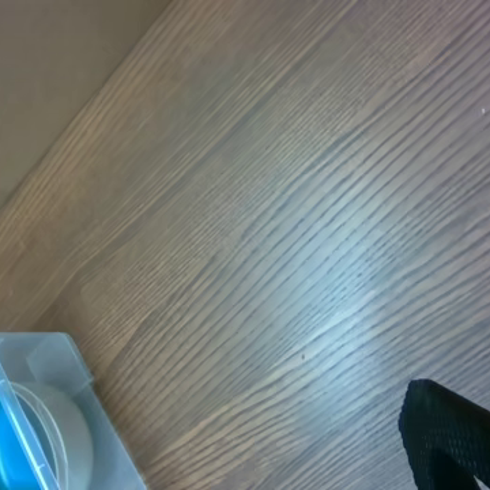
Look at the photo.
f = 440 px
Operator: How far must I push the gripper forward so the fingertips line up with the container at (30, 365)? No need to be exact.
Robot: ~31 cm
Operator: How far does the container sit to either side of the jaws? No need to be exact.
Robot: Left by 17 cm
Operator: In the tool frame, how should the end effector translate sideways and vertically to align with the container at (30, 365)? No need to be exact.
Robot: Left by 17 cm; down by 25 cm
